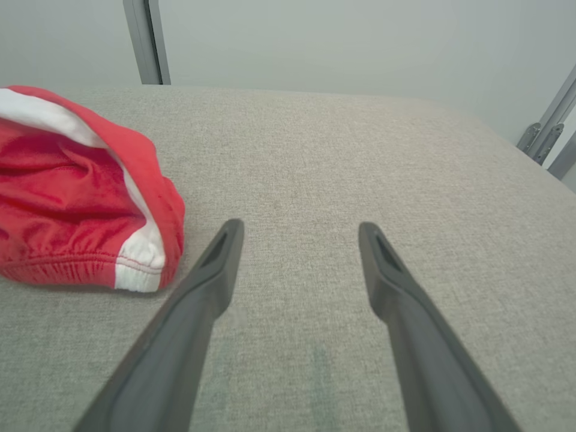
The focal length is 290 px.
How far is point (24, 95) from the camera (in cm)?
15.1
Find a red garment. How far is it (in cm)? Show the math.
Position in the image: (44, 186)
Opposite edges: (27, 282), (67, 100)
Size in pixels = sqrt((67 - 27)^2 + (282 - 100)^2) = 186 px
Real size ≈ 9.4 cm
Distance = focal length * real size / size in pixels = 290 * 9.4 / 186 = 14.7 cm
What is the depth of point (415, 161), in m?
0.287
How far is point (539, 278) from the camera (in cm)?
19.7
